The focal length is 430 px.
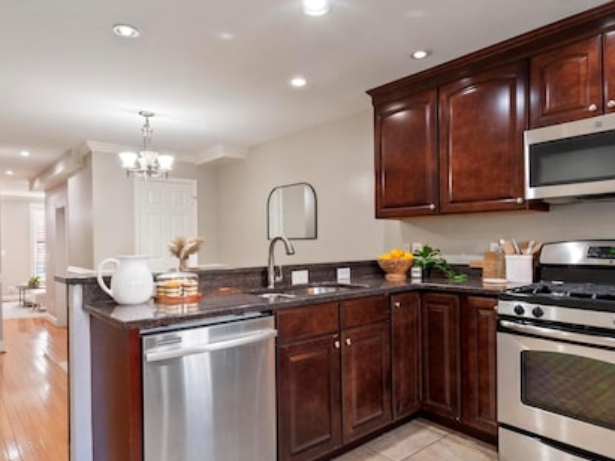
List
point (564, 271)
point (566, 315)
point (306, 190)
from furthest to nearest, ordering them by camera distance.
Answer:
point (306, 190) → point (564, 271) → point (566, 315)

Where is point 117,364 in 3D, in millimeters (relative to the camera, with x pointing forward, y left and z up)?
(1844, 787, -559)

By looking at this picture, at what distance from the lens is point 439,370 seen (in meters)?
2.72

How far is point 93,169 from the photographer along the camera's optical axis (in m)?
5.41

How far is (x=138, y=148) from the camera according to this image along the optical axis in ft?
18.6

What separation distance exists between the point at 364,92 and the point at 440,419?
8.30 feet

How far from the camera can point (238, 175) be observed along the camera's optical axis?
6.06m

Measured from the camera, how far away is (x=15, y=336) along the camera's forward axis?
6184 mm

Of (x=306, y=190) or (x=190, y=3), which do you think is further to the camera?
(x=306, y=190)

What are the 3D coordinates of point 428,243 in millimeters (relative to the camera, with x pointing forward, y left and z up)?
(3539, -1007, -106)

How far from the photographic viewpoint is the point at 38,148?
5746 mm

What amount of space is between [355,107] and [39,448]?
137 inches

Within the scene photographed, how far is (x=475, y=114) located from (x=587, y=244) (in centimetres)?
107

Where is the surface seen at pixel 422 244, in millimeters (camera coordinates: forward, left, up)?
(3572, -966, -119)

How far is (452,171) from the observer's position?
295 centimetres

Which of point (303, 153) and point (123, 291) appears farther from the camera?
point (303, 153)

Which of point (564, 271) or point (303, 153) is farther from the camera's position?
point (303, 153)

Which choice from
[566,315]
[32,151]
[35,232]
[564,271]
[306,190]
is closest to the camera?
[566,315]

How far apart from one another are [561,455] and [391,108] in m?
2.51

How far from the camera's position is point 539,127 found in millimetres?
2508

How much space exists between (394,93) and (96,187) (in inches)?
153

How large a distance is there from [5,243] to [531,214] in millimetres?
11405

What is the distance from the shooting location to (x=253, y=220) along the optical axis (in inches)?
227
